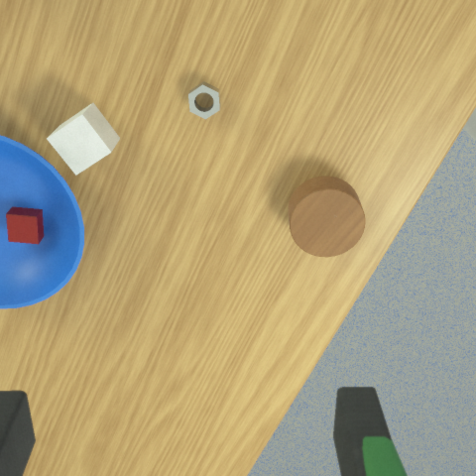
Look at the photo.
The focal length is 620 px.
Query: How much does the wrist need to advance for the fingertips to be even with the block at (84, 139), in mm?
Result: Around 276 millimeters.
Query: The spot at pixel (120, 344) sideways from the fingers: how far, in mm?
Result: Left: 78 millimeters.
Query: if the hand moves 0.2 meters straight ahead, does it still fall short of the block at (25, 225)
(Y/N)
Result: Y.
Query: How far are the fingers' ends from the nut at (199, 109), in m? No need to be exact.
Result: Around 0.29 meters.
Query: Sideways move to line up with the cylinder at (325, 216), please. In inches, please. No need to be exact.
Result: Right: 3 inches.
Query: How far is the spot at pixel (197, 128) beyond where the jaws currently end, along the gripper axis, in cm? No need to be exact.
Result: Around 30 centimeters.
